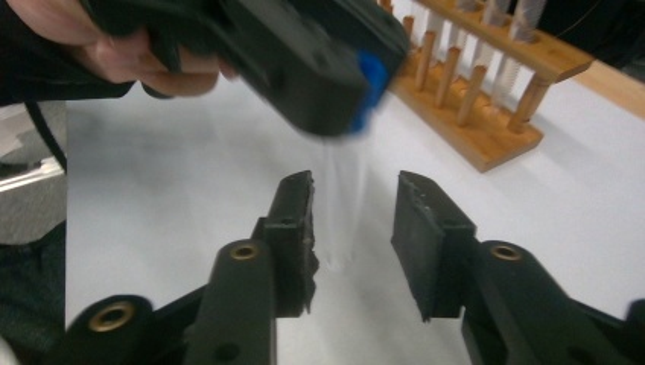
Question: Check the photo: how much farther is pixel 384,158 than pixel 371,265?
A. 0.6in
B. 4.7in
C. 2.4in
D. 1.2in
Answer: C

Question: I'm trying to figure out if pixel 320,314 or pixel 180,113 is closer to the camera. Which?
A. pixel 320,314
B. pixel 180,113
Answer: A

Question: what's the gap in depth from pixel 349,272 to pixel 99,203
A. 3.3in
B. 0.4in
C. 1.6in
D. 0.8in
Answer: C

Question: Depth to pixel 114,186, please.
A. 10.8in
B. 16.1in
Answer: A

